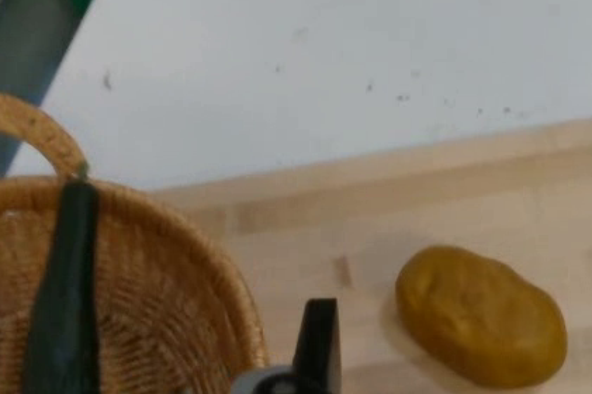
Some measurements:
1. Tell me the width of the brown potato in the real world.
5.8 centimeters
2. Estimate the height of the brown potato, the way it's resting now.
5.7 centimeters
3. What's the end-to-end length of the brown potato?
9.1 centimeters
